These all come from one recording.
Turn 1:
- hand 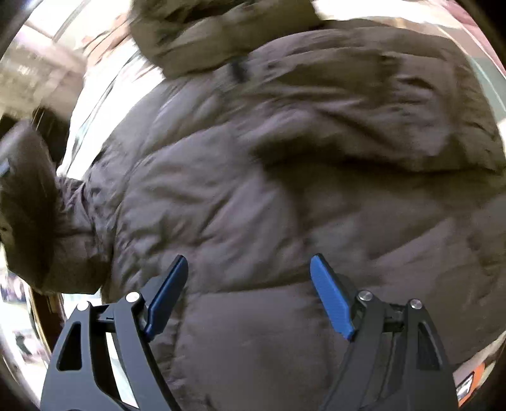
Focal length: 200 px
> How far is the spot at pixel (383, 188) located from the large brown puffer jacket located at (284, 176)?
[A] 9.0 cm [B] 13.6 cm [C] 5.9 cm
A
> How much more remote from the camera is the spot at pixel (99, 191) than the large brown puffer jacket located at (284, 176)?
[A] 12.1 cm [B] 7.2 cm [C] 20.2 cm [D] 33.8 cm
B
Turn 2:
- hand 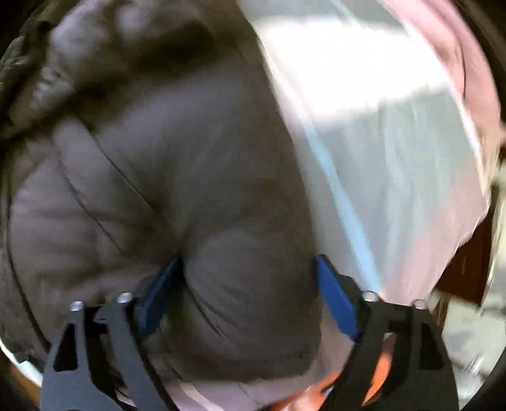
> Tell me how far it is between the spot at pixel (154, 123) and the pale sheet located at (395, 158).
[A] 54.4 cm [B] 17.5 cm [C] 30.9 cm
B
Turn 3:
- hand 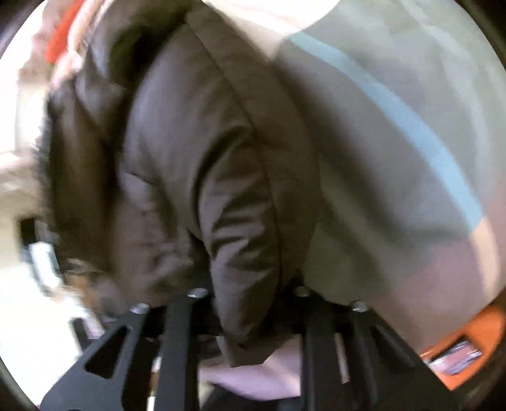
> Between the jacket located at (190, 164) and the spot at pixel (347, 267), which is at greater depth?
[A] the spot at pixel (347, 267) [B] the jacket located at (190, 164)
A
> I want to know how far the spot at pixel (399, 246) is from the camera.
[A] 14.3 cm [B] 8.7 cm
B
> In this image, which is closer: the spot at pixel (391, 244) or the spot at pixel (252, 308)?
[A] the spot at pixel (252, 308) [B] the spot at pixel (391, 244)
A
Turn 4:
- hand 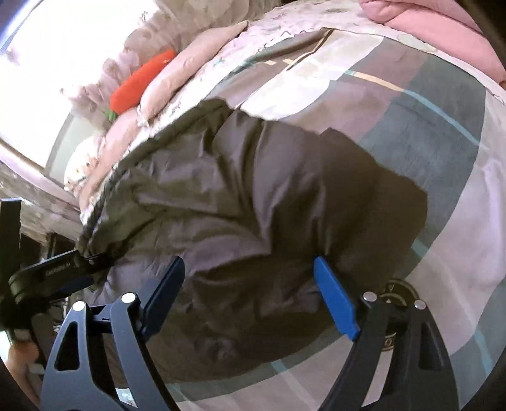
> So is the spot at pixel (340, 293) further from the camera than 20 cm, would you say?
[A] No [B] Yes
A
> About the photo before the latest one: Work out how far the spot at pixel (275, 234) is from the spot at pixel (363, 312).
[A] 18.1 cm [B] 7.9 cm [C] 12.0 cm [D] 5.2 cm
D
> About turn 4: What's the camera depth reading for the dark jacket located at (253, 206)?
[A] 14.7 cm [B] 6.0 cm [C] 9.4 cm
A
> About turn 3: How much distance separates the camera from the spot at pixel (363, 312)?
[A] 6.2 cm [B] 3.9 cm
A
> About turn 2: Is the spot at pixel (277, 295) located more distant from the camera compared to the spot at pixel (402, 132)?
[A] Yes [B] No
B
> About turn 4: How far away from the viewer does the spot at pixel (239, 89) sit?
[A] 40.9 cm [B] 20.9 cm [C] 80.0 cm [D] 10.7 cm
A
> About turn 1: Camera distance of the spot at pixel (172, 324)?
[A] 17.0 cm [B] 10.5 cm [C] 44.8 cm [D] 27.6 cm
A
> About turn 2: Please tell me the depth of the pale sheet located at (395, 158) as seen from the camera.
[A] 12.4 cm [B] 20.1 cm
A
